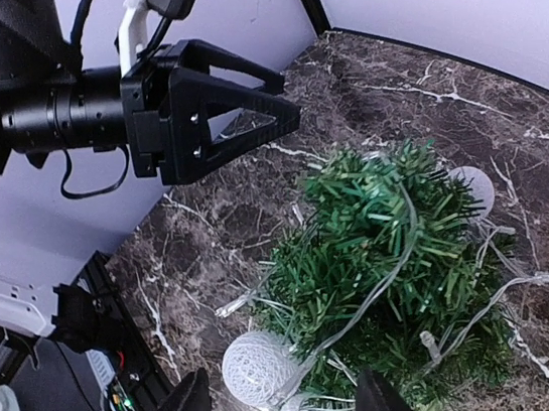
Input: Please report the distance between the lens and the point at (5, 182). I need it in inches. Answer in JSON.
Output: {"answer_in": 19}
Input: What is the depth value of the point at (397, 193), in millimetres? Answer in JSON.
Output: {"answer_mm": 127}
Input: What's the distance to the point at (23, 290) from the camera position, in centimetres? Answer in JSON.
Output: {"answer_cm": 37}
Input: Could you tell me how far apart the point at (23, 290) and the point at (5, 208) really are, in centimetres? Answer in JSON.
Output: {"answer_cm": 22}
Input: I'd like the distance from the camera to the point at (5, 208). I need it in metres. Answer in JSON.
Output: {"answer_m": 0.49}
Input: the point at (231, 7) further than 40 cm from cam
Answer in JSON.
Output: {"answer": true}
